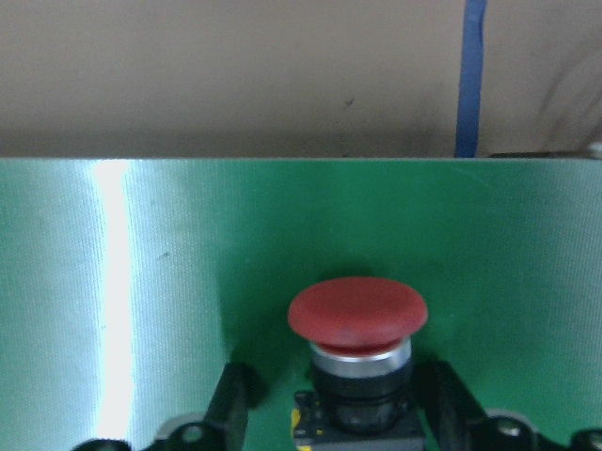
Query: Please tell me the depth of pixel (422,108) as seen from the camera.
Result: 205 millimetres.
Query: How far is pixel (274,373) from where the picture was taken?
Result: 150 millimetres.
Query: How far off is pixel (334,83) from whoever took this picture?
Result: 204 millimetres.
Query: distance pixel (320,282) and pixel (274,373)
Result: 36 millimetres.
